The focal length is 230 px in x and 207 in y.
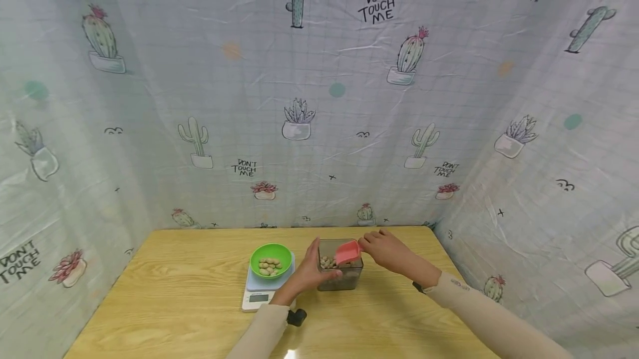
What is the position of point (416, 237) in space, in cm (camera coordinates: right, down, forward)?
(35.0, 23.0, 86.9)

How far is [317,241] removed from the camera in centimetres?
63.0

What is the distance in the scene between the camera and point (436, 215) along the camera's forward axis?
35.30 inches

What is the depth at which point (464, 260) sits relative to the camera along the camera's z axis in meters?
0.764

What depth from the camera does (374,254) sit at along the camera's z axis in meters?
0.535

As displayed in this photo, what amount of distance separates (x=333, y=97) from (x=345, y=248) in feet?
1.388

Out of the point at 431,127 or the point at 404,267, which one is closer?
the point at 404,267

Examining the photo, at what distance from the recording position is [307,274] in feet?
1.799

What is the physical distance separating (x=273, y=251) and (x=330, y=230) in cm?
26.1

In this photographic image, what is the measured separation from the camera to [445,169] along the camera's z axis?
0.744 metres

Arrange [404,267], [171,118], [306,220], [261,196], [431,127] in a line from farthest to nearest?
[306,220]
[261,196]
[431,127]
[171,118]
[404,267]

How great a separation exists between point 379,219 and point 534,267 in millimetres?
443

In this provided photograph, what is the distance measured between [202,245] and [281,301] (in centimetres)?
40.0

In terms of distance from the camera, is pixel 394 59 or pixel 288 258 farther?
pixel 288 258

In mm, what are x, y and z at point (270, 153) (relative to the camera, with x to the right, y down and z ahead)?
(-146, -86, 657)

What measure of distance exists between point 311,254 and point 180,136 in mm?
473

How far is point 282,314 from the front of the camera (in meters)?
0.476

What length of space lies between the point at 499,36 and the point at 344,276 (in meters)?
0.723

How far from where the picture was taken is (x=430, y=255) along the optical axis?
80.0 centimetres

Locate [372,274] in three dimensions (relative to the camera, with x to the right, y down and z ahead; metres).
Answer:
(0.157, 0.323, 0.733)

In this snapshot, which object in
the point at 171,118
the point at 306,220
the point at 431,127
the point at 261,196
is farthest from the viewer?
the point at 306,220

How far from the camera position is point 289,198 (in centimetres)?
76.8

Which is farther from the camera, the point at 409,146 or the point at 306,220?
the point at 306,220
